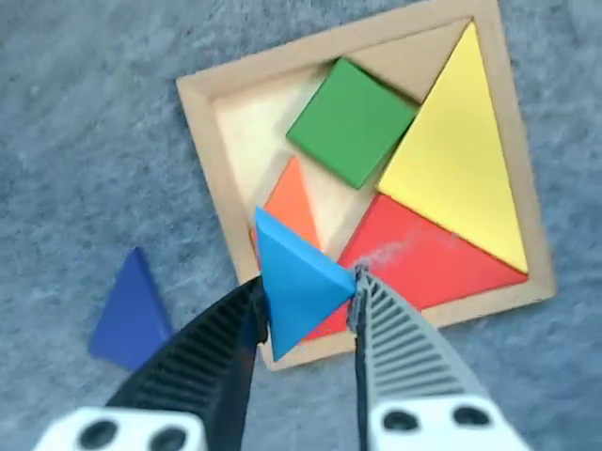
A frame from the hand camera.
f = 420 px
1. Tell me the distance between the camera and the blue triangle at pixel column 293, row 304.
About 12.0 centimeters from the camera.
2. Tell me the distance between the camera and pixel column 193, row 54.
About 16.6 centimeters from the camera.
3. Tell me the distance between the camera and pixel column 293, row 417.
About 18.2 centimeters from the camera.
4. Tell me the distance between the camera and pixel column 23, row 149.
About 17.2 centimeters from the camera.
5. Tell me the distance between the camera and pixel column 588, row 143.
About 16.6 centimeters from the camera.
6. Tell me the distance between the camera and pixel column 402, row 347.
About 9.4 centimeters from the camera.
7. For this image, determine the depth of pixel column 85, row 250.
Close to 17.6 centimeters.
